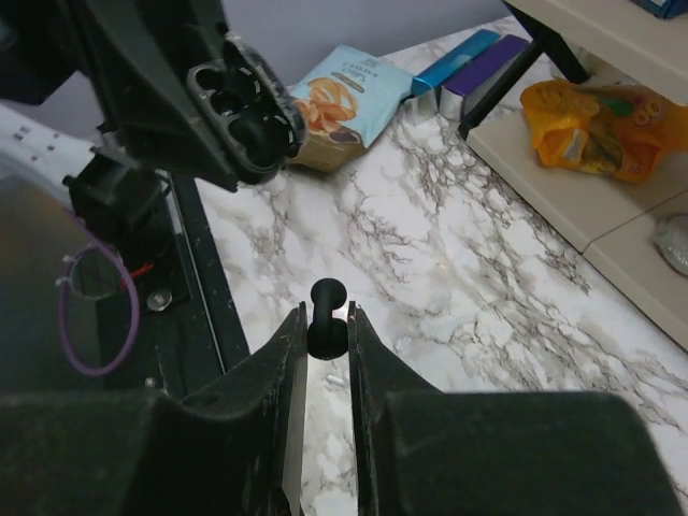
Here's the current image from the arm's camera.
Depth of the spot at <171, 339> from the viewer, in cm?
48.5 centimeters
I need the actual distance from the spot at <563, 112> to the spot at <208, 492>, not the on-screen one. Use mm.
577 millimeters
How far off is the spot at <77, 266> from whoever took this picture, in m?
0.553 meters
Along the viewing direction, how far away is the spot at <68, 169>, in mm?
428 millimeters
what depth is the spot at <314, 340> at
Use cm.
13.5 centimeters
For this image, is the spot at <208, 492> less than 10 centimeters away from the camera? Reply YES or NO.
YES
